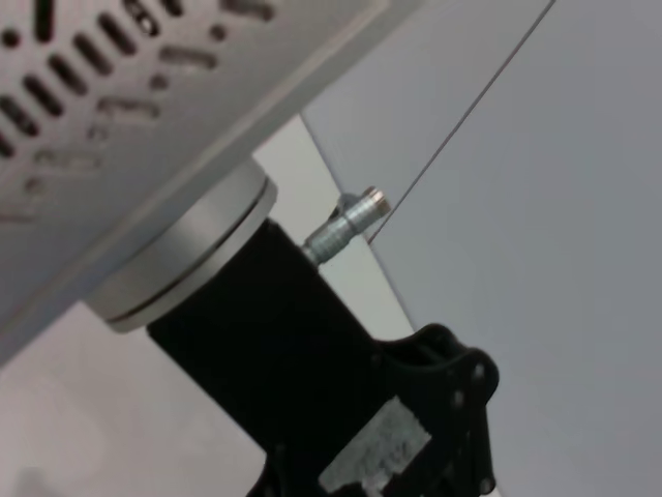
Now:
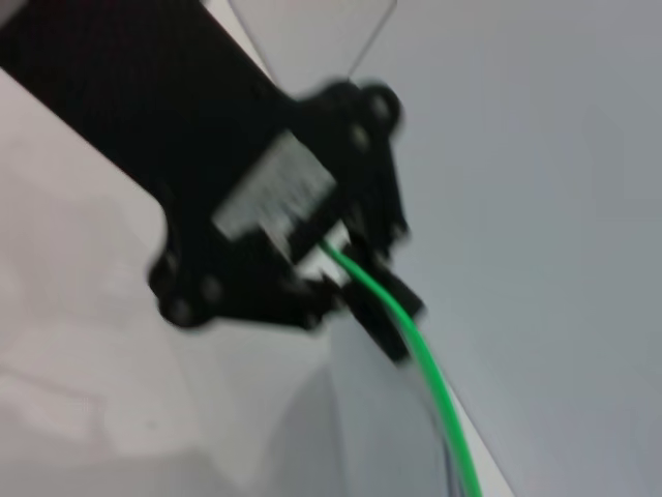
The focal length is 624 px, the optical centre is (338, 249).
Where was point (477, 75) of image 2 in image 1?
[534, 203]
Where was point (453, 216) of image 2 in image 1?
[508, 334]
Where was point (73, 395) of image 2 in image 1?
out of view
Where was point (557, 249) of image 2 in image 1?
[612, 378]
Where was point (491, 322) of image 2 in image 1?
[545, 444]
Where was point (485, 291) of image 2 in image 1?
[539, 411]
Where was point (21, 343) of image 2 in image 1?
[110, 455]
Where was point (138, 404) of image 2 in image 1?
out of view
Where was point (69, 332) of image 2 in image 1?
[152, 445]
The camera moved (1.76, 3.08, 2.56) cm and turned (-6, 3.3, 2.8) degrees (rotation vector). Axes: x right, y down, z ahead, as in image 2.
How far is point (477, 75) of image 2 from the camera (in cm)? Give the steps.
Match in image 1: (534, 203)
Lens distortion: small
Corrected for the turn = (534, 203) rotated by (6, -3.3, -2.8) degrees = (494, 129)
Shift in y = 129 - 75 = 54 px
Pixels from centre = 129 - 249 = -120 px
Depth = (focal length * move down - pixels from centre * move ahead) / shift = (624 * 3.08 - (-120) * 2.56) / 54 = (1921.92 - (-307.2)) / 54 = 2229.12 / 54 = 41.3 cm
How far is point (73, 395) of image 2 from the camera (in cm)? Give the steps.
Match in image 1: out of view, so can't triangulate
Depth: about 27.7 cm
